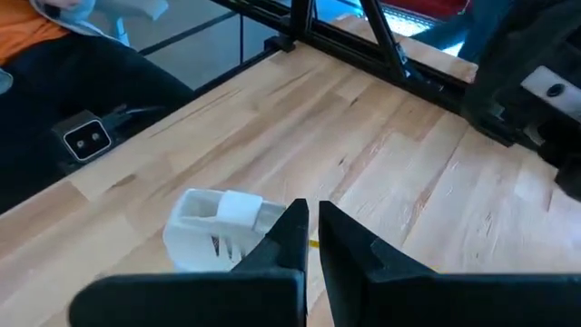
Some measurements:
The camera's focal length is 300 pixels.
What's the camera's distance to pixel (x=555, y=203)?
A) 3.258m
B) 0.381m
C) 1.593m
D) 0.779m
B
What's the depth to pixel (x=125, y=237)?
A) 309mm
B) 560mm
A
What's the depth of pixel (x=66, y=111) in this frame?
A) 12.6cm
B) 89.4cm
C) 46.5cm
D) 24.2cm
C
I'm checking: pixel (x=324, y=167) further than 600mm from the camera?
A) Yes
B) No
B
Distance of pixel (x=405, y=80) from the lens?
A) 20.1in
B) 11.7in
A
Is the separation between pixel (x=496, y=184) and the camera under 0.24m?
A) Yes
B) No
B
